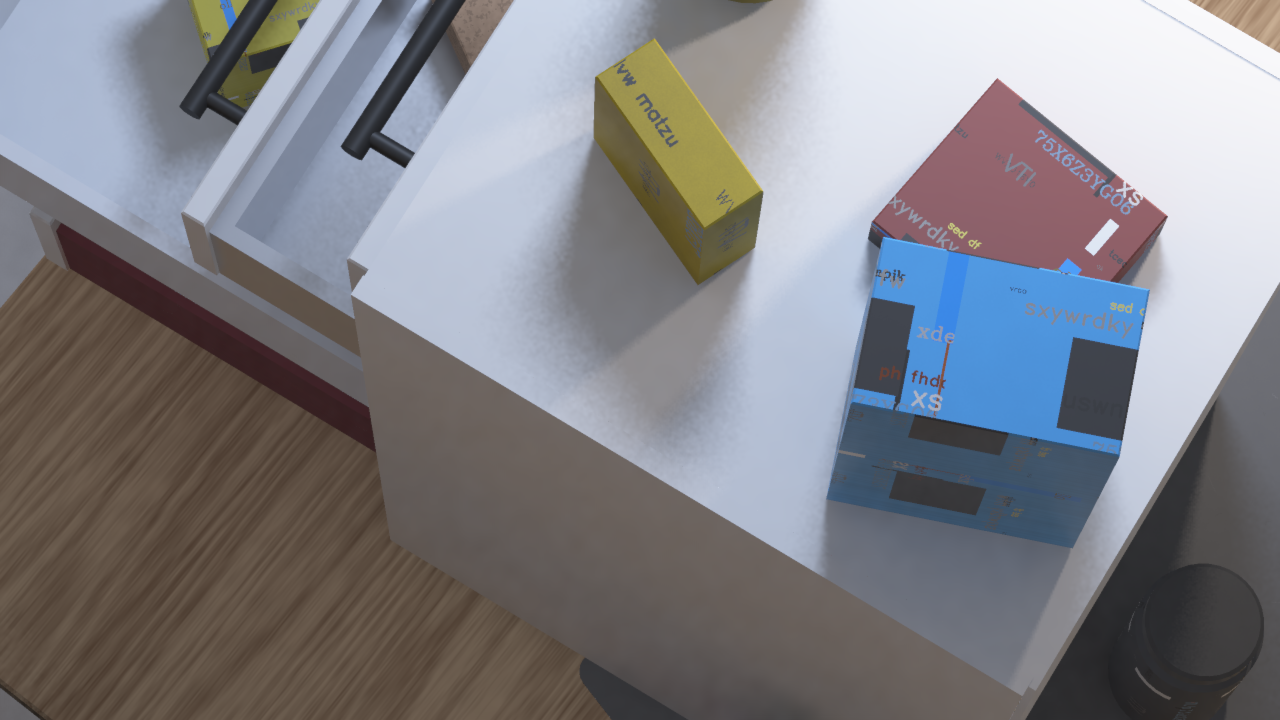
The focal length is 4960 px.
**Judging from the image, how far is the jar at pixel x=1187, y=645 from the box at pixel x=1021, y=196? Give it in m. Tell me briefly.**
That's roughly 0.41m.

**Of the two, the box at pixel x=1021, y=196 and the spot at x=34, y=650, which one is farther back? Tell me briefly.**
The spot at x=34, y=650 is more distant.

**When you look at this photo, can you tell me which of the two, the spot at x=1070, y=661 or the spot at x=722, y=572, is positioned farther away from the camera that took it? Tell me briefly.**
the spot at x=1070, y=661

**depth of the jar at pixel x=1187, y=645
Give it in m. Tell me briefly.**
Close to 2.34m.

